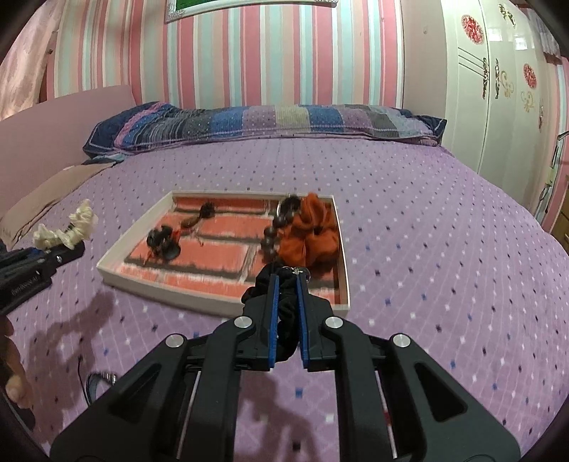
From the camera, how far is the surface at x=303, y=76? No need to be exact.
About 1365 mm

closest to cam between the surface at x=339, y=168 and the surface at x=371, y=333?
The surface at x=371, y=333

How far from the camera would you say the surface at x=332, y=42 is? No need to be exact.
About 1191 mm

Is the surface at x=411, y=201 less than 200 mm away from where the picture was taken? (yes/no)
No

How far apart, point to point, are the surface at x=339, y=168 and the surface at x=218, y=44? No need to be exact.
About 1529 mm

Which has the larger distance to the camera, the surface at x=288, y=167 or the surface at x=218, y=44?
The surface at x=218, y=44

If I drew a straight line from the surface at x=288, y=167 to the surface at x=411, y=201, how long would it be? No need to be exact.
About 346 mm

